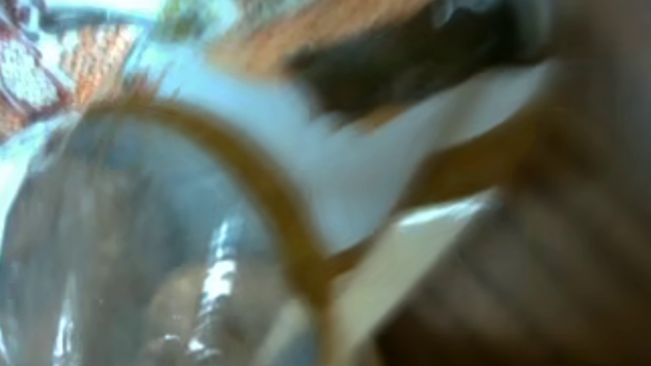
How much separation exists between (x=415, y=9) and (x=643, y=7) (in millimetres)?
36

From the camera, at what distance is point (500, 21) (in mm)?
109

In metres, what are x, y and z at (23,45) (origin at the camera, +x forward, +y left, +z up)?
(0.135, 0.063, 0.029)

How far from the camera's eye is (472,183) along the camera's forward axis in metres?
0.11

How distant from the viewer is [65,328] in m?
0.10

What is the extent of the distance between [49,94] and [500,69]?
3.47 inches

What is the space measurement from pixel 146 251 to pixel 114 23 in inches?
2.04

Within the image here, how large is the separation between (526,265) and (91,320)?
0.240 feet

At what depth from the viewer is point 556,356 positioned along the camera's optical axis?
115mm

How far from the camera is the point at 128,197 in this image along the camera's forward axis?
0.324 ft

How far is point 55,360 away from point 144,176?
0.03m

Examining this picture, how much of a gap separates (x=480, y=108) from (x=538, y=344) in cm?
4.3

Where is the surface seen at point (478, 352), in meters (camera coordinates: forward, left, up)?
(0.119, -0.028, -0.031)

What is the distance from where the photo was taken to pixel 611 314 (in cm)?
11.1

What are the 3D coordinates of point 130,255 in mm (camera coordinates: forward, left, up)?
(98, 30, -11)

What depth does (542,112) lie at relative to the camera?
112mm

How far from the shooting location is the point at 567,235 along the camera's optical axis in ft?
0.37

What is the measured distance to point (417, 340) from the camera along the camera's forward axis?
0.12 m
